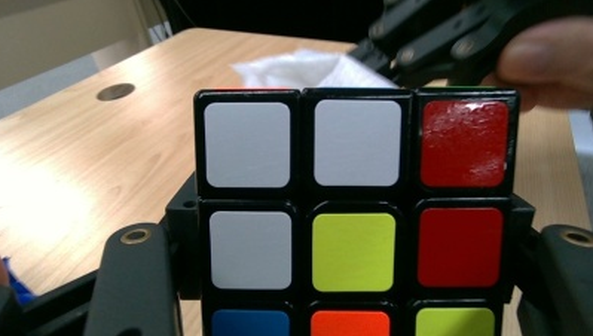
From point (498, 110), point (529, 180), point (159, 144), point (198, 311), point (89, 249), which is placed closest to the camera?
point (498, 110)

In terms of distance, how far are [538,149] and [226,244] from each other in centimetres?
32.2

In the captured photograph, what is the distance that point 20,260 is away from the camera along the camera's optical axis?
0.230 meters

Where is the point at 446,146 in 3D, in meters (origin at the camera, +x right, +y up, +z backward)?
(0.031, 0.004, -0.067)

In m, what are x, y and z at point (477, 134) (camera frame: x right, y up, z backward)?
(0.037, 0.007, -0.066)

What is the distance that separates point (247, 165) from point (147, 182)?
0.821ft

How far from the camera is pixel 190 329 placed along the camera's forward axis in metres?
0.186

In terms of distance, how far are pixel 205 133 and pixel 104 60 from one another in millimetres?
1983

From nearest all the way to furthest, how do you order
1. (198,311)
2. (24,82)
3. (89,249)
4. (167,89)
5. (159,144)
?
(198,311) → (89,249) → (159,144) → (167,89) → (24,82)

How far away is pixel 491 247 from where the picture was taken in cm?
6.9

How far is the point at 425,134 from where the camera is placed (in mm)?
67

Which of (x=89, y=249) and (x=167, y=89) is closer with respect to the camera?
(x=89, y=249)

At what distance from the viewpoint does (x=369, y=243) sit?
7.0 centimetres

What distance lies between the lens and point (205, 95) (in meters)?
0.069

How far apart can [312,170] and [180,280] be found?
0.042 meters

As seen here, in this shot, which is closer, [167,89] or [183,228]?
[183,228]

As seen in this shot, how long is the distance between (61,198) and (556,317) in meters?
0.334

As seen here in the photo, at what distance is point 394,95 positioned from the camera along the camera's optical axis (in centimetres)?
6.6

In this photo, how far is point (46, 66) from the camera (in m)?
1.369

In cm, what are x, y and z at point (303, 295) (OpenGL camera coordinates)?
(0.2, -2.9, -7.3)

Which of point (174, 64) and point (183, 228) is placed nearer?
point (183, 228)

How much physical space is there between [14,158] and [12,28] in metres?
1.316

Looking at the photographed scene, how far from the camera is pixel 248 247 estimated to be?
72 millimetres
